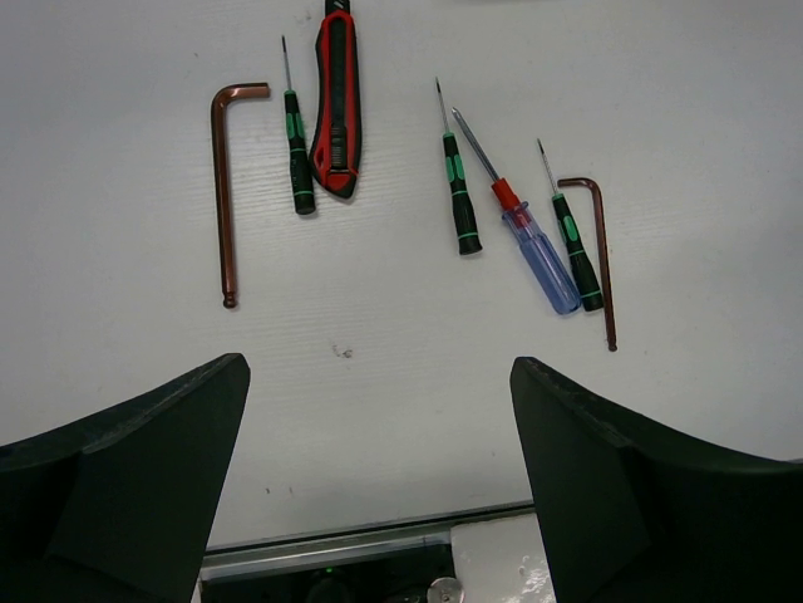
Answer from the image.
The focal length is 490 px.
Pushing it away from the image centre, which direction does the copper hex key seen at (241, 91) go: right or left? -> left
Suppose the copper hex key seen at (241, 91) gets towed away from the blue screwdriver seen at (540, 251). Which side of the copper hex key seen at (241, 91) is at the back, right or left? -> right
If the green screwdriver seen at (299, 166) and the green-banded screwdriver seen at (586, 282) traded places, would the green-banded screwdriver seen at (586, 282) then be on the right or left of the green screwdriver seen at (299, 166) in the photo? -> left
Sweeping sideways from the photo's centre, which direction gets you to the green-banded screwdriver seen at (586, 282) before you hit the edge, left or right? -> right
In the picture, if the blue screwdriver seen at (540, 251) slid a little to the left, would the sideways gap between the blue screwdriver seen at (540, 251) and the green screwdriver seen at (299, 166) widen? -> no
